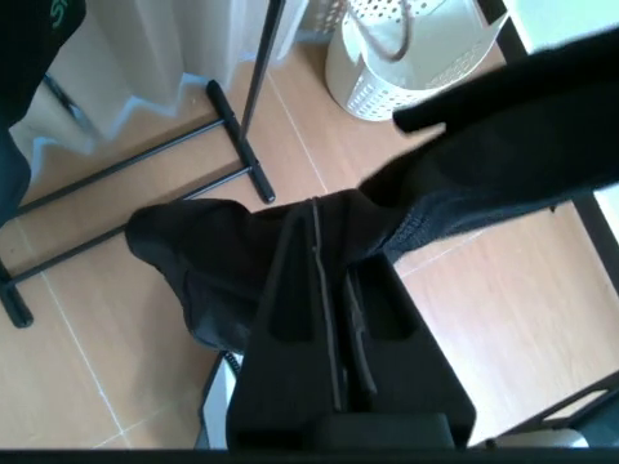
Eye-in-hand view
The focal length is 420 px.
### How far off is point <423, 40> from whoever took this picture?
approximately 4.4 feet

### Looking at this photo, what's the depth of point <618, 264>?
approximately 4.8 feet

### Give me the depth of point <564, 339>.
approximately 4.8 feet

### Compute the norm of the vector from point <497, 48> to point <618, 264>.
approximately 2.8 feet

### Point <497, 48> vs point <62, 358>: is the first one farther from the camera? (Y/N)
Y

